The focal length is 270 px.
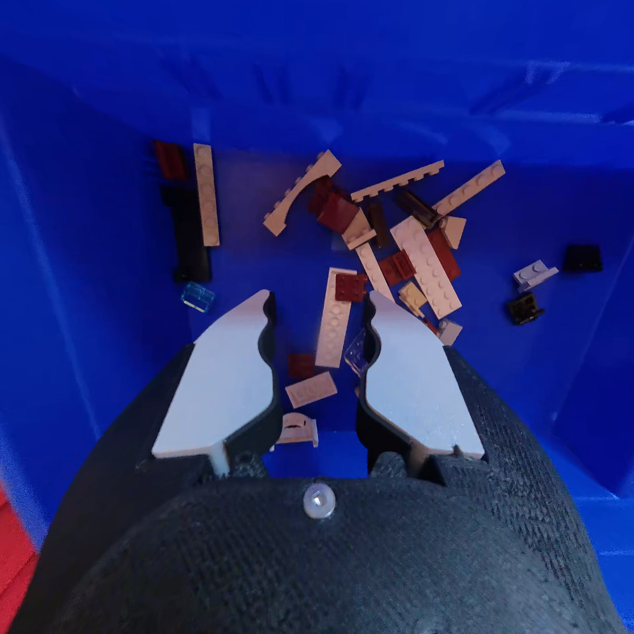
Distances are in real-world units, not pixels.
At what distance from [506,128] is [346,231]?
0.08 metres

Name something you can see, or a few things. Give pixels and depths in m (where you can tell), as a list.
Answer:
- dark red square plate [349,286]: 0.159 m
- long white plate [333,325]: 0.172 m
- blue bin [312,91]: 0.083 m
- transparent blue brick [198,297]

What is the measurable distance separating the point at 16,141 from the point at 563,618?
14.9 cm

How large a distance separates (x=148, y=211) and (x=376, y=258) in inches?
4.64

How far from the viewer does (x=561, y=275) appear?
0.17m

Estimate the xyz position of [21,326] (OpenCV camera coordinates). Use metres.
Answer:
(-0.084, 0.003, 0.079)

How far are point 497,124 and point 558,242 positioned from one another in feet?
0.32

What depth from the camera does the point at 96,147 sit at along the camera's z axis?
97 mm

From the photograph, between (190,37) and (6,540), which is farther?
(6,540)

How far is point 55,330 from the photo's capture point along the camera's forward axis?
3.50 inches

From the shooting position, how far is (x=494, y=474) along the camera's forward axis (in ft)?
0.19

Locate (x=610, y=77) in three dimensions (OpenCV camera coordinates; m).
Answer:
(0.078, -0.064, 0.071)

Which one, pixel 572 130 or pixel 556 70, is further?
pixel 572 130

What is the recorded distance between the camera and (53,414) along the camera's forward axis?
0.294ft

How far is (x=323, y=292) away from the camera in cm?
16.6

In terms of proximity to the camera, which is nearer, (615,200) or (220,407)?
(220,407)

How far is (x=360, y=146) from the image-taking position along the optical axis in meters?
0.13

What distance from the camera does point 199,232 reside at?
0.15 metres
